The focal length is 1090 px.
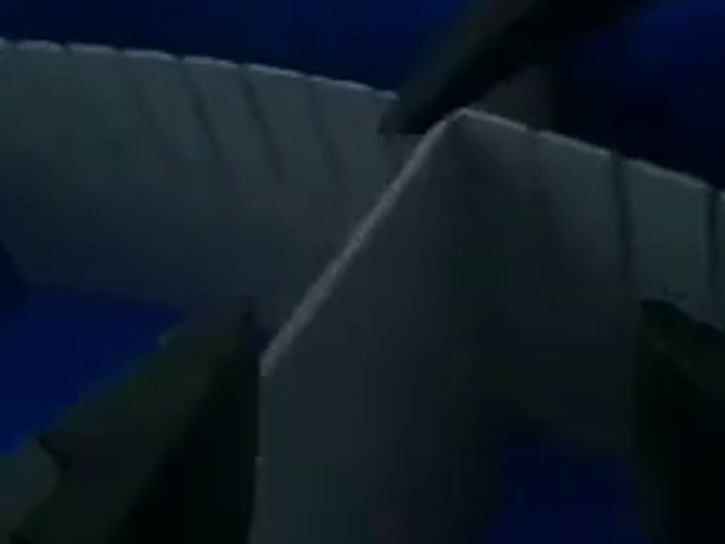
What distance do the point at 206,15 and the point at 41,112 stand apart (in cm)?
9.2

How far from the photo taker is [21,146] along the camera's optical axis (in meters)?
0.53

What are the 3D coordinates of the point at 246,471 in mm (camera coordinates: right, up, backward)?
(-10, -17, -99)

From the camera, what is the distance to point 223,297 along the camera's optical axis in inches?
21.35

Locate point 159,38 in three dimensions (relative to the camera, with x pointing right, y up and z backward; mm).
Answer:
(-105, 121, -552)

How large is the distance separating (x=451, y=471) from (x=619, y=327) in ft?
0.31

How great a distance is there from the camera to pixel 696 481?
0.09 m

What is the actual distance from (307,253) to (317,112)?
0.09 meters

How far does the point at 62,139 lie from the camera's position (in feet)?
1.66

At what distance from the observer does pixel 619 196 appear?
0.35 metres

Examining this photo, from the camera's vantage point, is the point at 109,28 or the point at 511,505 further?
the point at 109,28

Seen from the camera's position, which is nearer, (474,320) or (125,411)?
(125,411)

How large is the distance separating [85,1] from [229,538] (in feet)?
1.71

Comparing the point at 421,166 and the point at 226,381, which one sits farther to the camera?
the point at 421,166

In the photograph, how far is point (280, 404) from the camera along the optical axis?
324 mm

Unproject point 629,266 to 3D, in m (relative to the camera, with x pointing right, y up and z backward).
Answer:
(0.089, 0.002, -0.367)

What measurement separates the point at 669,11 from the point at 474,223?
101 millimetres

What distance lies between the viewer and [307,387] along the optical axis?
335mm

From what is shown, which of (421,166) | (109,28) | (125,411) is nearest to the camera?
(125,411)

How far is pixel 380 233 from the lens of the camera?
346 millimetres

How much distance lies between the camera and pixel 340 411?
0.35 metres

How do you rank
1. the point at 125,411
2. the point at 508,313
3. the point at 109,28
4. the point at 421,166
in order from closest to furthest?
the point at 125,411
the point at 421,166
the point at 508,313
the point at 109,28
